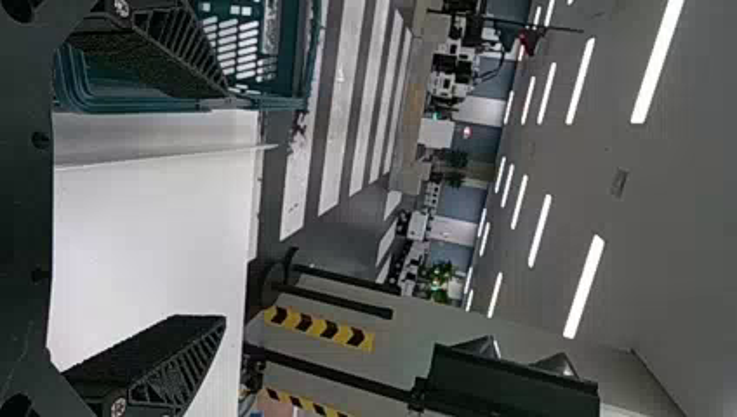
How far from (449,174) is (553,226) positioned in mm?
8021

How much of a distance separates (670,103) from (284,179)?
3.195m

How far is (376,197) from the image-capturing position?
5.828 metres

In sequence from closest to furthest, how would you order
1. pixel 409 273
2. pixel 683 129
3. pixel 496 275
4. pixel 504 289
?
pixel 683 129 → pixel 504 289 → pixel 496 275 → pixel 409 273

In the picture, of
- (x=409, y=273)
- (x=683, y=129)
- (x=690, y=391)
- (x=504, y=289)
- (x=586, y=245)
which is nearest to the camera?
(x=690, y=391)

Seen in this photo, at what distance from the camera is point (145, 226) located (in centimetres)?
45.3

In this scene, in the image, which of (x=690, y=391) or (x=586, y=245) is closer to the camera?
(x=690, y=391)

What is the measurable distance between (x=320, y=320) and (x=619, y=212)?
2977 millimetres

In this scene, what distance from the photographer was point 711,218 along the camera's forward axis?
7.682 feet

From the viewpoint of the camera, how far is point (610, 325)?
327.4 cm

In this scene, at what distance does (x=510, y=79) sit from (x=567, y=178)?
8.598 meters

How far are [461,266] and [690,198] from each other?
10.809 m

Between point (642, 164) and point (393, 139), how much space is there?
366.4 cm

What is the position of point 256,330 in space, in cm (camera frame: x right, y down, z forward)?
(-77.7, 86.1, 260.0)

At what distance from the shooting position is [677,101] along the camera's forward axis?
117.70 inches

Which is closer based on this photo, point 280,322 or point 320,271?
point 280,322

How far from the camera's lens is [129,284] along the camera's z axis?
17.54 inches

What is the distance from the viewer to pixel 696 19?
299.1 centimetres

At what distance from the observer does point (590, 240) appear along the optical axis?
411.6 cm

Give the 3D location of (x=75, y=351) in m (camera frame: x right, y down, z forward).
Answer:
(-0.309, 0.154, 0.394)

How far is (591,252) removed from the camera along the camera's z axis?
3.925 metres

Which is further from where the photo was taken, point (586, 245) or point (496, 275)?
point (496, 275)

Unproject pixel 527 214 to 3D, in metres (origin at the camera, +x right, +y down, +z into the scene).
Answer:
(3.111, 0.154, 7.372)
